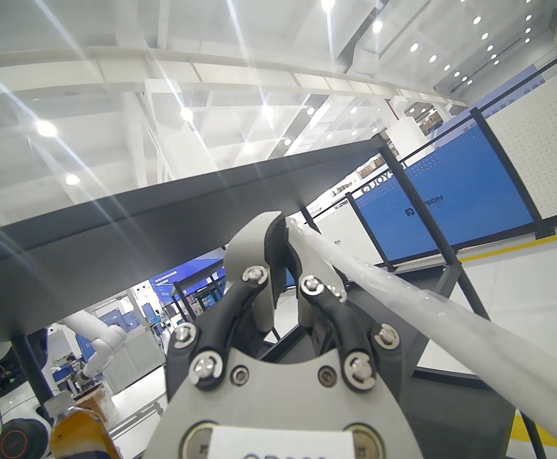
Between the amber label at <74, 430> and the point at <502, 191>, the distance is 8.5 ft.
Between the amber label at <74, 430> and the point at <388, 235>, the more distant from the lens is the point at <388, 235>.
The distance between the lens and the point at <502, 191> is 5.3 ft.
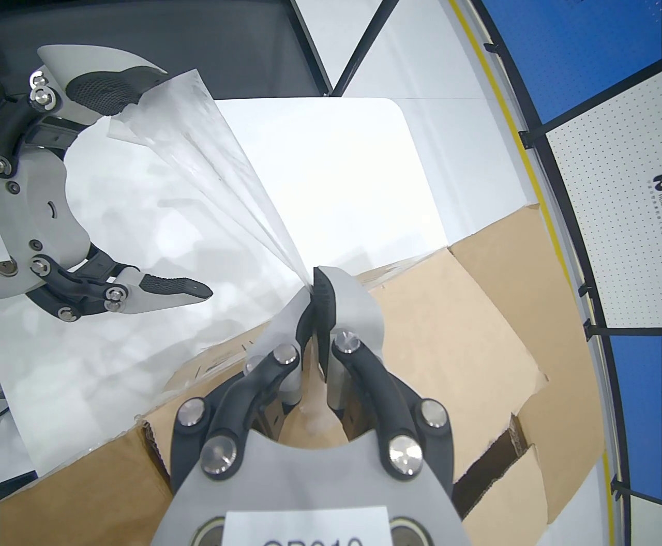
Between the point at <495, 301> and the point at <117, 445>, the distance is 0.9 ft.
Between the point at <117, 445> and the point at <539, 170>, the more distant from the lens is the point at <539, 170>.
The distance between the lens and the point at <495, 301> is 0.7 ft.
